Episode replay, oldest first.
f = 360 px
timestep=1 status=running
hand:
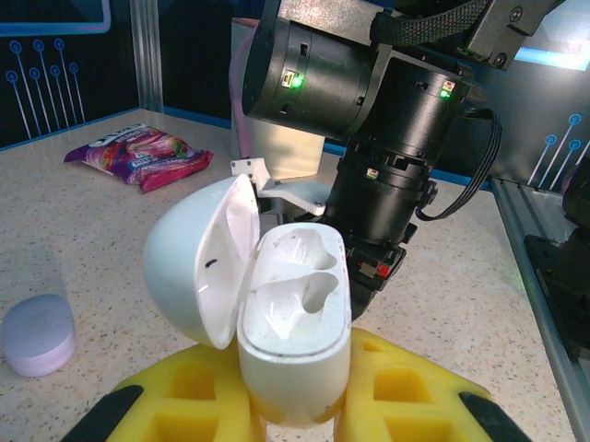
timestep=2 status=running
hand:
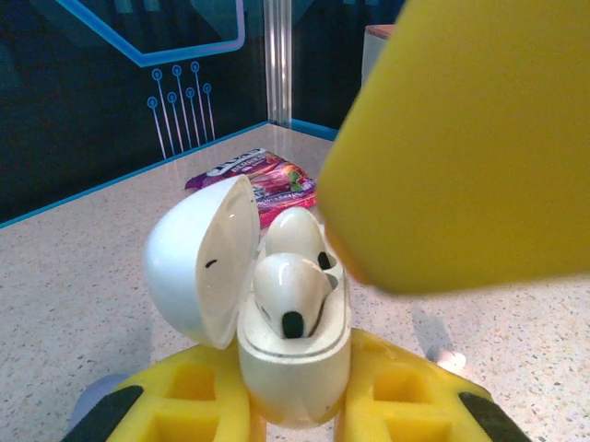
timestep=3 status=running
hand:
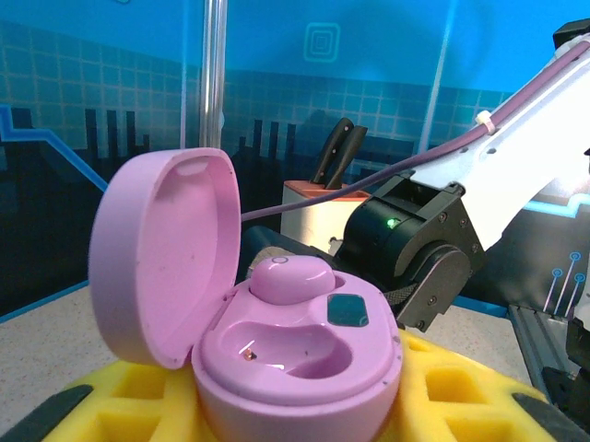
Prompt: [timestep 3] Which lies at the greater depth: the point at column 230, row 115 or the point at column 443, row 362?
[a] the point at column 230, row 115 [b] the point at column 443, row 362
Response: [a]

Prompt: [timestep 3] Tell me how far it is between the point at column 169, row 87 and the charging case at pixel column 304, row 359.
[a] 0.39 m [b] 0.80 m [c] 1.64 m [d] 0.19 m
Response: [b]

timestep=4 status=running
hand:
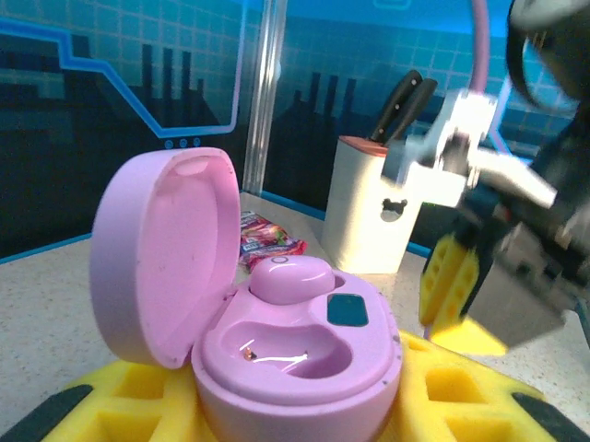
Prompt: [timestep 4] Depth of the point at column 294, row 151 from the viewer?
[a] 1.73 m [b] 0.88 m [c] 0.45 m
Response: [b]

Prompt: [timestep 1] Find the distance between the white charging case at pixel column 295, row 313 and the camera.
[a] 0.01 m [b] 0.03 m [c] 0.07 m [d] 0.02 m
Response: [c]

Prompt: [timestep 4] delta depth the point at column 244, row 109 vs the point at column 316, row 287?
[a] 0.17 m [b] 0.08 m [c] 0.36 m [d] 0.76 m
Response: [d]

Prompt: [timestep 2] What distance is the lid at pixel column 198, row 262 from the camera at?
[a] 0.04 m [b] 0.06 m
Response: [b]

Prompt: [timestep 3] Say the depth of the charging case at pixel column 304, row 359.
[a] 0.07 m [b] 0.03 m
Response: [a]

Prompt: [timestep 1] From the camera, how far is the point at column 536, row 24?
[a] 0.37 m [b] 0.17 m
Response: [b]

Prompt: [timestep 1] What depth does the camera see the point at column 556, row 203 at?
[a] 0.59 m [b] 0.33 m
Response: [a]

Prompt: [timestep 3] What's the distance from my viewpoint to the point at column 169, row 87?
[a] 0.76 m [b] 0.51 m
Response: [a]

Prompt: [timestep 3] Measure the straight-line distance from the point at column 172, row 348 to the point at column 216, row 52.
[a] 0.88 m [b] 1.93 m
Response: [a]

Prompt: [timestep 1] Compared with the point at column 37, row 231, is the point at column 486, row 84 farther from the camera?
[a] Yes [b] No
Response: [a]

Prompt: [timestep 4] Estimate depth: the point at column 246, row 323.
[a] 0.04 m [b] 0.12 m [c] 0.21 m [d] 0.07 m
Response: [d]

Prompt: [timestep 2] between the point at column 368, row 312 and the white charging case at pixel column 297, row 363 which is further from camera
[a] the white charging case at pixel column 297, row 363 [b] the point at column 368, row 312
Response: [b]

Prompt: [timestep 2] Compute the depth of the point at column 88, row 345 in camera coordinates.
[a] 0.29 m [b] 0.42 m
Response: [a]

